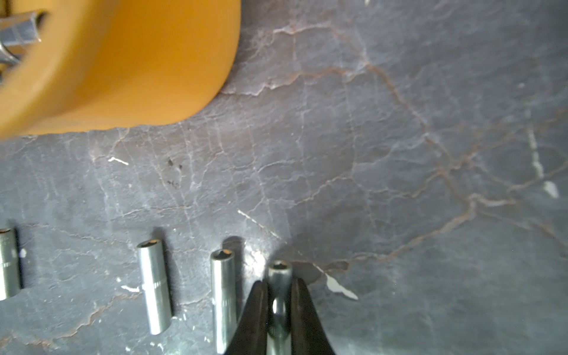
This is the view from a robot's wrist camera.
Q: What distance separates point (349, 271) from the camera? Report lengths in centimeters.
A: 9.1
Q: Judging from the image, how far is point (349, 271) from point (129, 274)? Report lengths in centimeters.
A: 13.0
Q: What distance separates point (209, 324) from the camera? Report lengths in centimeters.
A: 11.3
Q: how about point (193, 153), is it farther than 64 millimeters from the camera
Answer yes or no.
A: yes
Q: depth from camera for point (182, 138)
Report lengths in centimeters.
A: 10.4
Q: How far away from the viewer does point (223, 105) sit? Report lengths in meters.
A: 0.096
